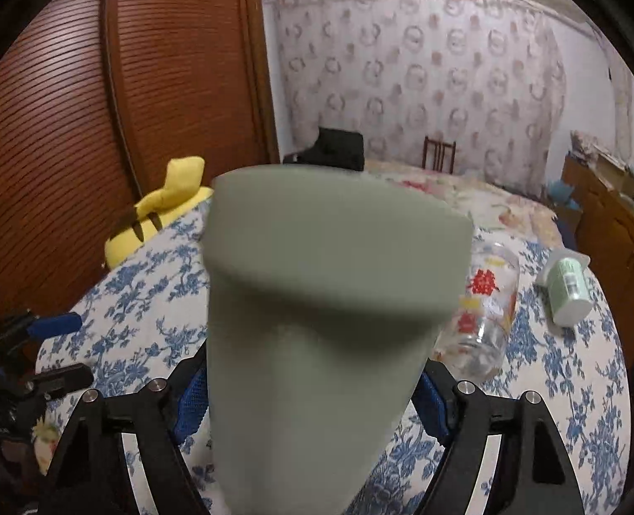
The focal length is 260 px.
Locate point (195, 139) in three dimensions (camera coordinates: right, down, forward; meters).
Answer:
(-0.468, -0.460, 0.841)

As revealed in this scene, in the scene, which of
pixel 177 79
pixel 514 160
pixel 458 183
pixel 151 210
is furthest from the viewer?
pixel 514 160

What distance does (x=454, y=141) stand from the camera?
5.127 feet

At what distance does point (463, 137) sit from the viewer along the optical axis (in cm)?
151.4

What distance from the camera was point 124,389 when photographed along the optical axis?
15.3 centimetres

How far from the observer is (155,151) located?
69.5 cm

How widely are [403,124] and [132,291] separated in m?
1.960

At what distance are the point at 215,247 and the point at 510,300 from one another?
0.188 metres

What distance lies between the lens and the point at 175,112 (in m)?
0.714

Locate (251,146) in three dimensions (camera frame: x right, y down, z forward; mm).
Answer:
(-318, -545, 1151)

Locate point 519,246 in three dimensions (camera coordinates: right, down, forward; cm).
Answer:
(27.6, -1.7, 27.1)

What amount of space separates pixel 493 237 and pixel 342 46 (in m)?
1.945

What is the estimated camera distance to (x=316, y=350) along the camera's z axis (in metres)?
0.057

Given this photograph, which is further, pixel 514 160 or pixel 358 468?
pixel 514 160

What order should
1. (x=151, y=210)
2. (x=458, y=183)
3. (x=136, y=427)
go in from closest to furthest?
(x=136, y=427) < (x=151, y=210) < (x=458, y=183)

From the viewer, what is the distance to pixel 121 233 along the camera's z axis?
51.6 centimetres

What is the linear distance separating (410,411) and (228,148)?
1147 millimetres

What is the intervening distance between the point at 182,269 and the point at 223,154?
893 mm

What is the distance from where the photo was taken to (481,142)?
1.458m

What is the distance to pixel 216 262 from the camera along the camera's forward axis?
6.0cm

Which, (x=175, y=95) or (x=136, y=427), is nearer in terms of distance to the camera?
(x=136, y=427)

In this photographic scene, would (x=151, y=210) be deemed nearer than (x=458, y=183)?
Yes

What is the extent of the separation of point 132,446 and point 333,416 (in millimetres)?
181
